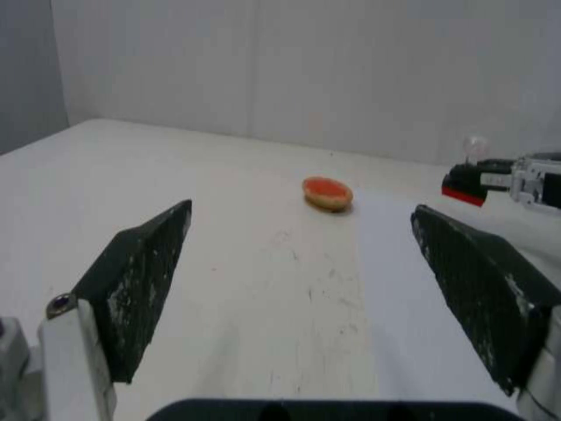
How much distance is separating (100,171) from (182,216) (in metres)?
0.331

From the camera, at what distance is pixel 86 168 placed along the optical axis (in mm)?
382

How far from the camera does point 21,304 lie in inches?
7.79

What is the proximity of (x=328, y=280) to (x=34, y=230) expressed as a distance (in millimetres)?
277

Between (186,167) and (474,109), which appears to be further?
(474,109)

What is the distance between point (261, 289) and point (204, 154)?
284 millimetres

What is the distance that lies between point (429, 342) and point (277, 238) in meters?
0.155

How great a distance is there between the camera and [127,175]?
14.73 inches

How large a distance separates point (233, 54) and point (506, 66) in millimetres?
521

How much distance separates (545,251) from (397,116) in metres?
0.287

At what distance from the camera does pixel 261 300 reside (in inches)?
8.89

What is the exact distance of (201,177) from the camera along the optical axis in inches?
15.69

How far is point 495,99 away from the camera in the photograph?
0.555 metres

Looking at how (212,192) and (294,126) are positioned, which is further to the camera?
(294,126)

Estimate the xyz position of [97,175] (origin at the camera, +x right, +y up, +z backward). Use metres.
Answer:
(-0.237, 0.034, -0.367)

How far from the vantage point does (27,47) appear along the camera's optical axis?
52.6cm

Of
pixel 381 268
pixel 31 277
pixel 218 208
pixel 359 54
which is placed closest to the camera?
pixel 31 277

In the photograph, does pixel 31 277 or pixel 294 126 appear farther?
pixel 294 126

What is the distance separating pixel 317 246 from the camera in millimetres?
298

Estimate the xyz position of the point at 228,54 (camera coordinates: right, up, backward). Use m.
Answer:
(-0.096, 0.214, -0.521)

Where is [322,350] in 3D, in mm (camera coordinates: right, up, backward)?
(28, -71, -194)

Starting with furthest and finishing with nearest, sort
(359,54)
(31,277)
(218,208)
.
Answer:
(359,54) → (218,208) → (31,277)

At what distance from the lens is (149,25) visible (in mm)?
508
